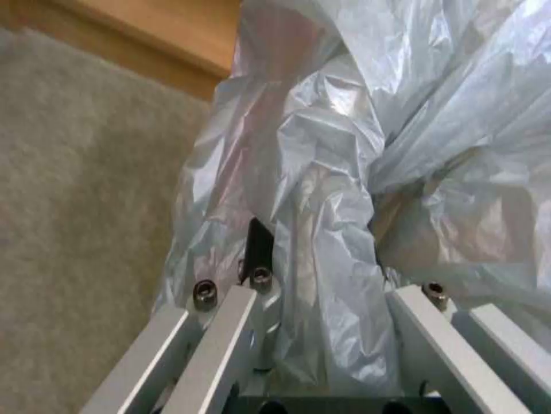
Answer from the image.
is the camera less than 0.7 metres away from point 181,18 Yes.
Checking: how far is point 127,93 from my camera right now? 0.363 metres, roughly.
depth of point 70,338 Looks like 0.265 metres.
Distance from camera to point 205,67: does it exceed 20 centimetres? Yes.
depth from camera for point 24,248 The camera is 0.274 metres from point 24,248.
